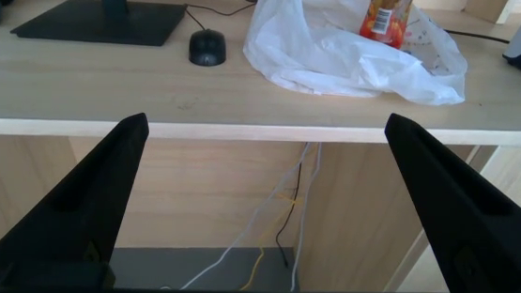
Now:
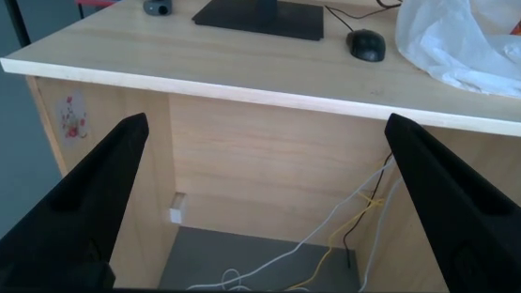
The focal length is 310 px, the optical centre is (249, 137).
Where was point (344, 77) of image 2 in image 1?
[158, 89]
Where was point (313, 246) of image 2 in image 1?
[244, 249]
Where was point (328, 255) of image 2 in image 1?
[262, 257]
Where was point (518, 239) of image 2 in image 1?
on the gripper
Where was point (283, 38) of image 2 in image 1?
[119, 47]
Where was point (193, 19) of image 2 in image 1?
[14, 31]
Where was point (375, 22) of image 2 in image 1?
[242, 18]
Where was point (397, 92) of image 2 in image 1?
[211, 102]
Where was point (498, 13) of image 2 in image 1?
[355, 2]
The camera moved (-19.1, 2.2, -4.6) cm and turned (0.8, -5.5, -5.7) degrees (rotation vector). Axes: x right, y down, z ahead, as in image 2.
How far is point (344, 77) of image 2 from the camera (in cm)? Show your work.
Match in image 1: (158, 89)
Lens distortion: small
With the camera's turn undone = (158, 89) rotated by (-0.8, 5.5, 5.7) degrees = (194, 87)
Shift in x = 194 − 344 = -150 px
Pixels from centre = 194 − 249 = -55 px
Depth = (focal length × move right − pixels from centre × move ahead) ÷ shift = (310 × (-19.1) − (-55) × (-4.6)) ÷ (-150) = (-5921 − 253) ÷ (-150) = -6174 ÷ (-150) = 41.2 cm
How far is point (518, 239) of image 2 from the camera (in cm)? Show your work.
Match in image 1: it moves with the camera, so can't triangulate
Depth by eye ≈ 7.3 cm
